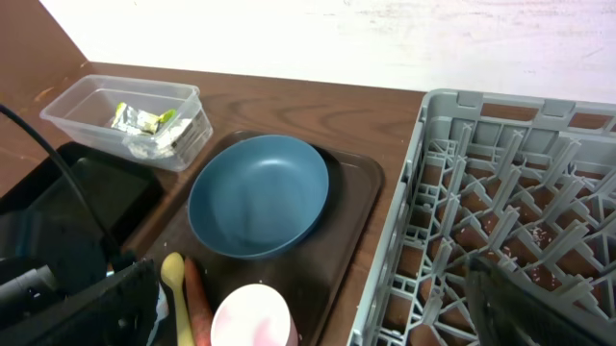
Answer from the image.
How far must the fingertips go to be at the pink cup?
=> 22.6 centimetres
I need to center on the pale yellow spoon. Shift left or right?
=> left
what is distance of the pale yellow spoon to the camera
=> 42.5 centimetres
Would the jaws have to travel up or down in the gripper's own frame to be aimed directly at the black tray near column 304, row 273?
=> down
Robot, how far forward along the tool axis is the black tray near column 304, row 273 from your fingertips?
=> 23.4 centimetres
